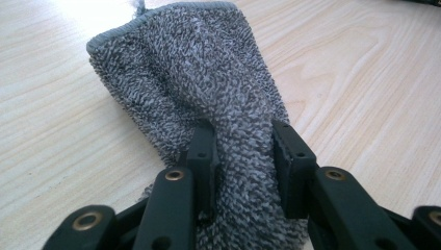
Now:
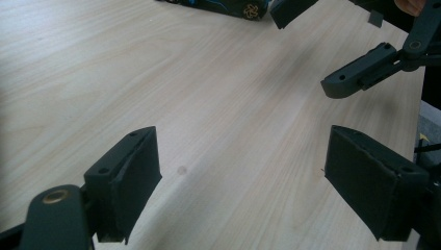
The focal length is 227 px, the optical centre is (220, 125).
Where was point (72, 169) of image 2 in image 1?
[346, 142]
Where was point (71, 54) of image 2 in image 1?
[294, 39]
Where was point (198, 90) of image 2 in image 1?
[421, 75]
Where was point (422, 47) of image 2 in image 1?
moved
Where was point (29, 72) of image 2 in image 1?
[270, 54]
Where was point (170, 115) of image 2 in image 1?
[407, 98]
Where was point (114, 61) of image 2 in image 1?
[332, 47]
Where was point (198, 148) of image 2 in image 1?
out of view
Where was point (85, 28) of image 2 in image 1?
[294, 17]
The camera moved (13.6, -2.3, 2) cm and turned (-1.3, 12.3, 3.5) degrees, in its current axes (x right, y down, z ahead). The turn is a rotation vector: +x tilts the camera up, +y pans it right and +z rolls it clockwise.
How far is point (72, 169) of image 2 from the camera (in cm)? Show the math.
In image 1: (346, 142)
Lens distortion: small
Without the rotation = (346, 142) rotated by (1.3, -12.3, -3.5) degrees = (289, 130)
Disparity in x = 289 − 72 = 217 px
Pixels from centre = 289 − 220 = 69 px
Depth = (focal length × move right − pixels from centre × move ahead) / disparity = (227 × 13.6 − 69 × 2) / 217 = (3087.2 − 138) / 217 = 2949.2 / 217 = 13.6 cm
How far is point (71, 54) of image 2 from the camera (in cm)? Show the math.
In image 1: (294, 39)
Lens distortion: small
Without the rotation = (294, 39) rotated by (1.3, -12.3, -3.5) degrees = (238, 34)
Disparity in x = 238 − 71 = 167 px
Pixels from centre = 238 − 220 = 18 px
Depth = (focal length × move right − pixels from centre × move ahead) / disparity = (227 × 13.6 − 18 × 2) / 167 = (3087.2 − 36) / 167 = 3051.2 / 167 = 18.3 cm
